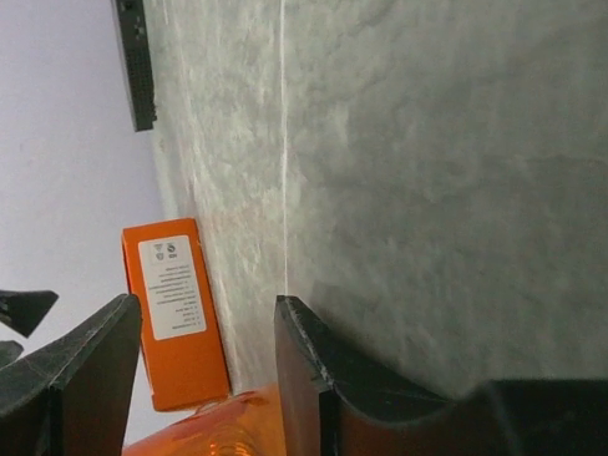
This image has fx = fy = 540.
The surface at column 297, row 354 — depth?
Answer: Approximately 9.8 centimeters.
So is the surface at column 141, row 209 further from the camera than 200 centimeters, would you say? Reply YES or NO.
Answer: NO.
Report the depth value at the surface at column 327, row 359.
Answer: Approximately 9.5 centimeters.
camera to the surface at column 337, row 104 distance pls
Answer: Approximately 10.8 centimeters.
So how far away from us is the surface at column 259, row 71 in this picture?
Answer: Approximately 15.7 centimeters.
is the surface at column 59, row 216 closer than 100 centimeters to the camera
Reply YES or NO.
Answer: YES.
